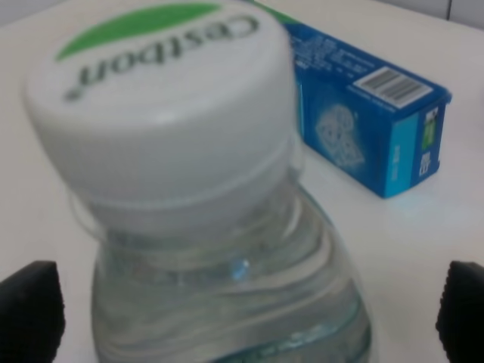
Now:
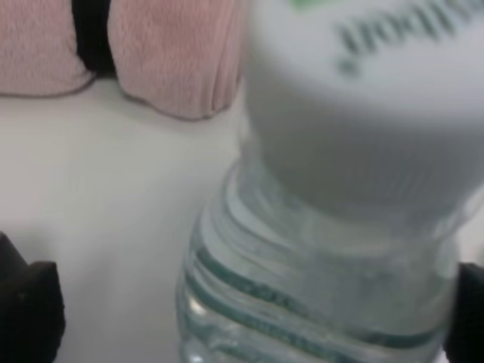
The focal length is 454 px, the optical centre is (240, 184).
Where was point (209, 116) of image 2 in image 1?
out of view
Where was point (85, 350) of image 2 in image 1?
out of view
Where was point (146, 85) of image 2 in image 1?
out of view
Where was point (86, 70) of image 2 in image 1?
out of view
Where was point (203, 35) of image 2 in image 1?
out of view
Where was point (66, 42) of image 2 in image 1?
out of view
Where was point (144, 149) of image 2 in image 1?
out of view
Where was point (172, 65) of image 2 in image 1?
out of view
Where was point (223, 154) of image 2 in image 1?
out of view
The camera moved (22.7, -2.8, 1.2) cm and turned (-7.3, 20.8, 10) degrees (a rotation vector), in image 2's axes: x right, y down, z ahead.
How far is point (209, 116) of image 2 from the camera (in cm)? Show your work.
In image 1: out of view, so can't triangulate
Estimated depth ~ 29.3 cm
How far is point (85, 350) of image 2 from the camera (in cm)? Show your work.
In image 1: out of view, so can't triangulate
Estimated depth ~ 20.0 cm
